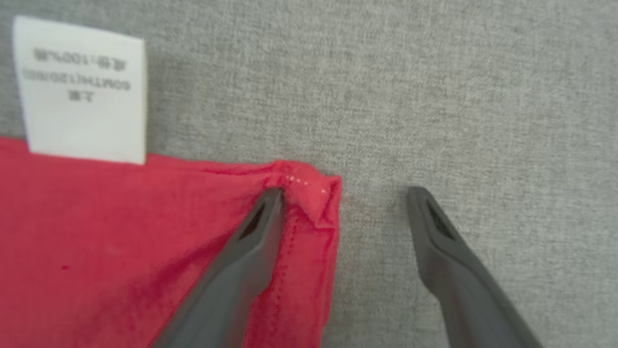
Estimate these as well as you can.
> the depth at the white care label at [83, 88], in cm? Round it.
8cm
> Let me know the depth of the point at [79, 216]. Answer in cm. Round it.
9cm
> Please report the distance between the lens and the point at [263, 134]. Answer in cm. Round it.
10cm
> How far away from the viewer does the point at [112, 41] sit, in cm? Round it.
7cm
> Is the point at [118, 72] more than 5cm from where the picture was taken? (yes/no)
yes
